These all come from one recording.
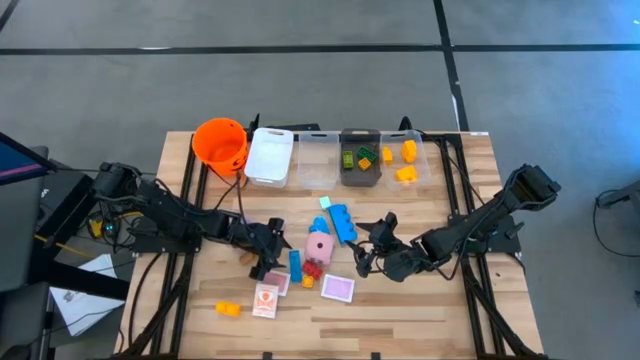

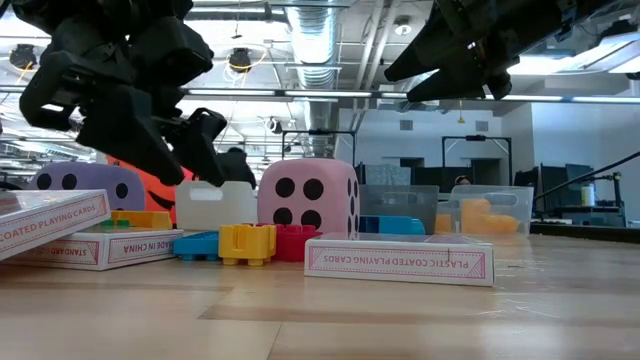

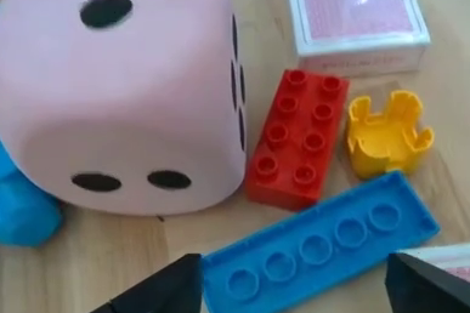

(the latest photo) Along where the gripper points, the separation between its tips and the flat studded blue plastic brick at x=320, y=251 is 45 millimeters.
